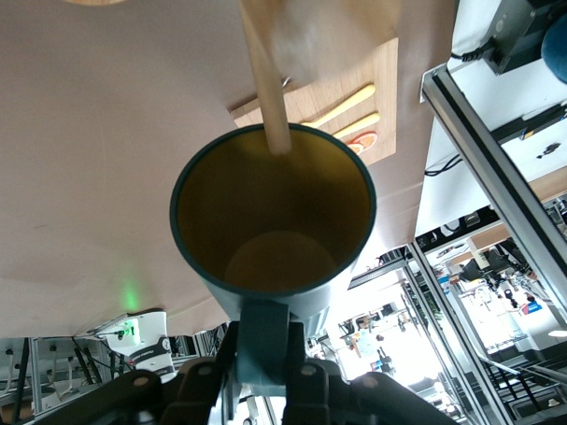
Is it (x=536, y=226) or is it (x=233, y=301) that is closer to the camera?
(x=233, y=301)

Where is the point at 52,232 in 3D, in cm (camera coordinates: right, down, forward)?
(-38.1, 3.3, 59.7)

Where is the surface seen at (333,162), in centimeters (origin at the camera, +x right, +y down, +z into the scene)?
(2.1, -2.1, 15.2)

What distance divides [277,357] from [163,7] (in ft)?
1.133

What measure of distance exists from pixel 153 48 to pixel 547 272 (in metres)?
0.547

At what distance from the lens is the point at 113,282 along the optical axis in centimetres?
87.3

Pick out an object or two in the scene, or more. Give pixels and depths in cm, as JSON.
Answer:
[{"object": "rack", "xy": [266, 75], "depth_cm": 13.5}]

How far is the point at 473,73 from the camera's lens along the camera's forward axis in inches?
25.02

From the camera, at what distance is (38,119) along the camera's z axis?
0.400 m

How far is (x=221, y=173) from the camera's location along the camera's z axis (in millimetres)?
160

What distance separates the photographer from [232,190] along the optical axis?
0.168 m

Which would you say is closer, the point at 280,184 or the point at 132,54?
the point at 280,184

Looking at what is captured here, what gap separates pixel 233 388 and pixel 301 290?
0.150 ft

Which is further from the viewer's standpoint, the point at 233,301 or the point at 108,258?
the point at 108,258

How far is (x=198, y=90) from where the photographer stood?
17.54 inches

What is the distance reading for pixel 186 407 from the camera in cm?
9.3

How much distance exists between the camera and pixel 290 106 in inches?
19.94

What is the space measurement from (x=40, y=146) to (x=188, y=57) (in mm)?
209
